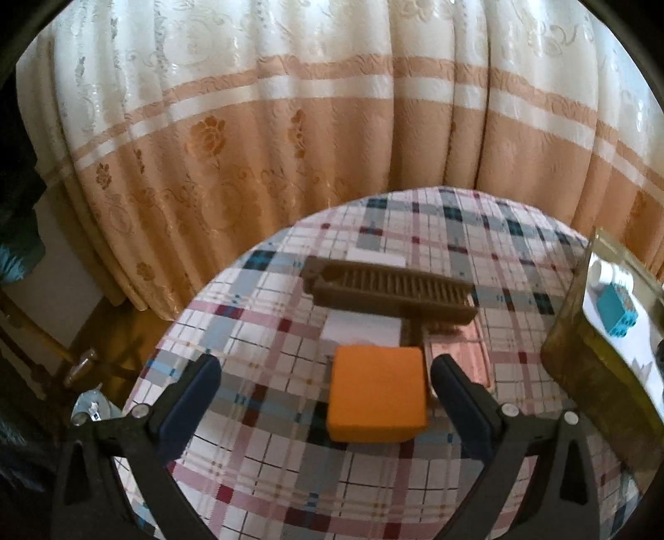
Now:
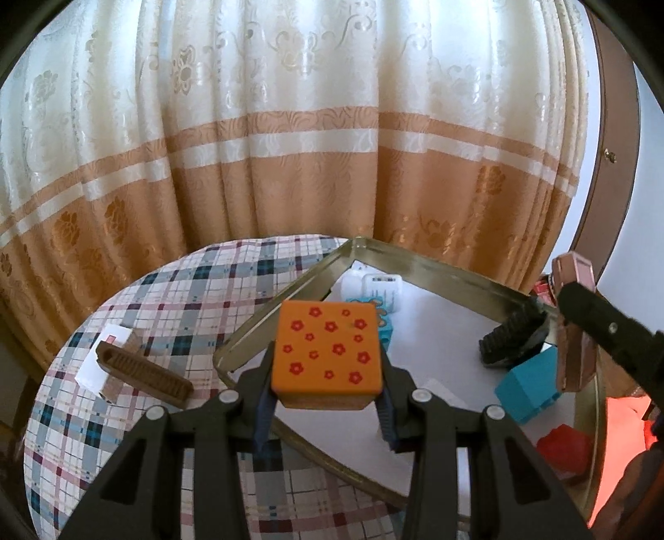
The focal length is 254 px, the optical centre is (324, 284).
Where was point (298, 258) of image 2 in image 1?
[538, 228]
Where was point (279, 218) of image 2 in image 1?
[506, 181]
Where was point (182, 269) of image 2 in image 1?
[422, 203]
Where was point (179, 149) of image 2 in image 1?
[407, 76]
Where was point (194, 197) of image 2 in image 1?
[416, 130]
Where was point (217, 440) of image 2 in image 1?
on the gripper
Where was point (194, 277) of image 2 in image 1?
[446, 216]
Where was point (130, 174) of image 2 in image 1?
[319, 87]
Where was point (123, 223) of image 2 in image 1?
[306, 137]
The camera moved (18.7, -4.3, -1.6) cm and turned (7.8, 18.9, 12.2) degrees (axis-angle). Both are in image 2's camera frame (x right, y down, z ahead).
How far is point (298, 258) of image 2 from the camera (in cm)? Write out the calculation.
Same point in image 1: (538, 228)
Lens distortion: too large to triangulate
Estimated depth ~ 31.6 cm
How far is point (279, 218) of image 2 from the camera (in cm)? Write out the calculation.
Same point in image 1: (506, 181)
Lens distortion: too large to triangulate
Estimated depth ~ 37.4 cm
